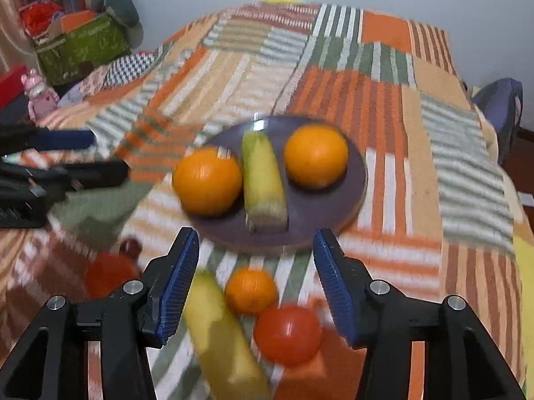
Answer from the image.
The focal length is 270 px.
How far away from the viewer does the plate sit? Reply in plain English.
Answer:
The camera sees the plate at a depth of 24.1 cm.
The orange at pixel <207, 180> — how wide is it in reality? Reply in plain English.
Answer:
For the orange at pixel <207, 180>, the width is 6.3 cm.
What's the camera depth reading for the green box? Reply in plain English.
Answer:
The green box appears at a camera distance of 123.4 cm.
